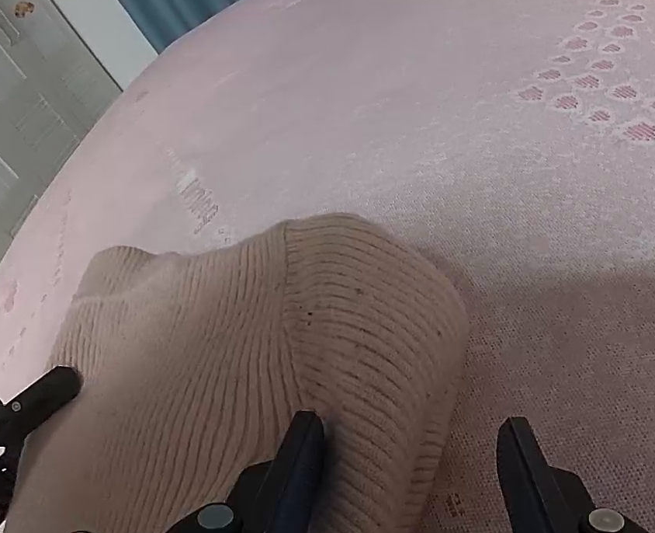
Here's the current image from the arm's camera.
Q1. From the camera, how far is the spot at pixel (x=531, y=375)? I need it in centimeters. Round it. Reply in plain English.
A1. The spot at pixel (x=531, y=375) has a depth from the camera of 14 centimeters.

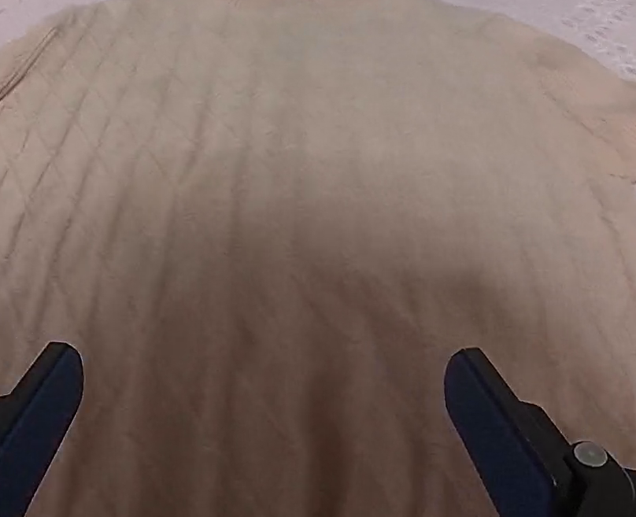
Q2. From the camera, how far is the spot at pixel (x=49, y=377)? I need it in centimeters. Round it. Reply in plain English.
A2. The spot at pixel (x=49, y=377) has a depth from the camera of 9 centimeters.

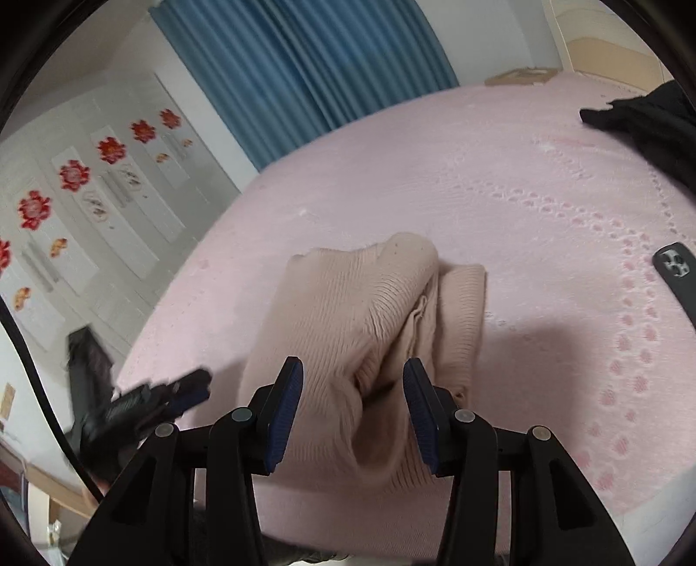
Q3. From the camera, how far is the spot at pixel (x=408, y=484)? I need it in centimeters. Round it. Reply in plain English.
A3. The spot at pixel (x=408, y=484) has a depth from the camera of 14 centimeters.

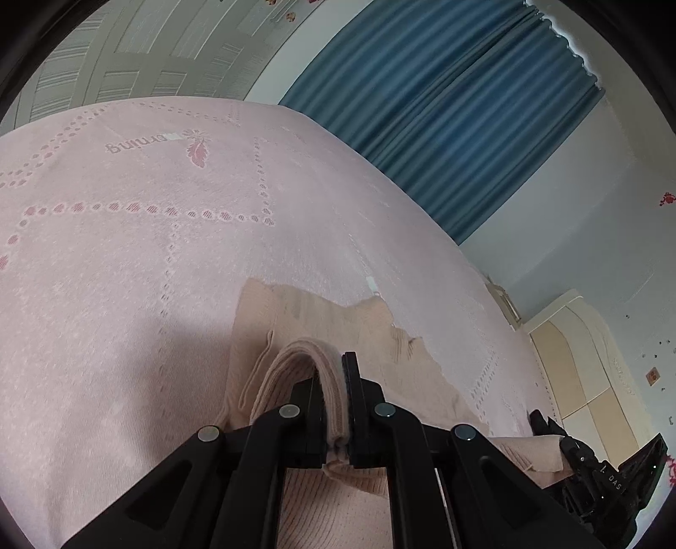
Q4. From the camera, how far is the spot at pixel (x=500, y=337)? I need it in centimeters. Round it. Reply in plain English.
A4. The spot at pixel (x=500, y=337) has a depth from the camera of 84 centimeters.

